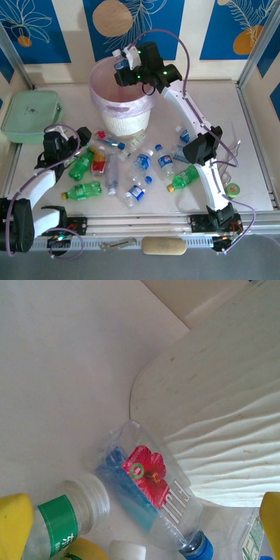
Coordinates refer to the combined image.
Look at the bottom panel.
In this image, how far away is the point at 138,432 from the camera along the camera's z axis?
0.208 metres

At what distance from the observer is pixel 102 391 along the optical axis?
258 mm

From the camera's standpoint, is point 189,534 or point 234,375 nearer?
point 234,375

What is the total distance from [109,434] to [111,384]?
6.5 centimetres

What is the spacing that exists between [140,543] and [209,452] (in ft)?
0.372

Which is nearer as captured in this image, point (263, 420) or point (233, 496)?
point (263, 420)

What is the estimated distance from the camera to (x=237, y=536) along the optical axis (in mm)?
255

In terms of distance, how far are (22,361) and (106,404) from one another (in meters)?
0.092

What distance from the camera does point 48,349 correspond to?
22.7cm

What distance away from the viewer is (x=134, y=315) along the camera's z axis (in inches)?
13.96

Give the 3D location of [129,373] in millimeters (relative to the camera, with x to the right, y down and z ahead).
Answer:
(-14, -60, 299)

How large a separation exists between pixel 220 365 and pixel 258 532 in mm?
217

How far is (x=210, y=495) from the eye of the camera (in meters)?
0.239

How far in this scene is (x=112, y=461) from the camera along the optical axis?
18.6 cm

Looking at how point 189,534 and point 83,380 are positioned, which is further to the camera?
point 83,380

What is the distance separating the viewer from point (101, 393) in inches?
10.08

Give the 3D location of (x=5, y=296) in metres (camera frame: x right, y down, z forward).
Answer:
(-0.126, -0.116, 0.214)
